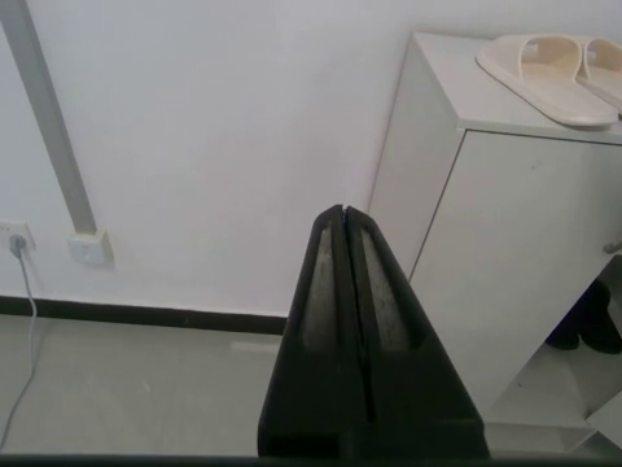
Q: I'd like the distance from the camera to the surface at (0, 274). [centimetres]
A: about 91.6 centimetres
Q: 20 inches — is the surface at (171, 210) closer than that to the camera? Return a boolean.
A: false
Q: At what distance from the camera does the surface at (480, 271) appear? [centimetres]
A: about 48.7 centimetres
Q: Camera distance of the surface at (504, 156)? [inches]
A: about 15.2 inches
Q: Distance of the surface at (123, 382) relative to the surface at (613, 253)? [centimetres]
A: about 91.1 centimetres
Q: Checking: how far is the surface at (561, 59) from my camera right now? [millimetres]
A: about 456 millimetres
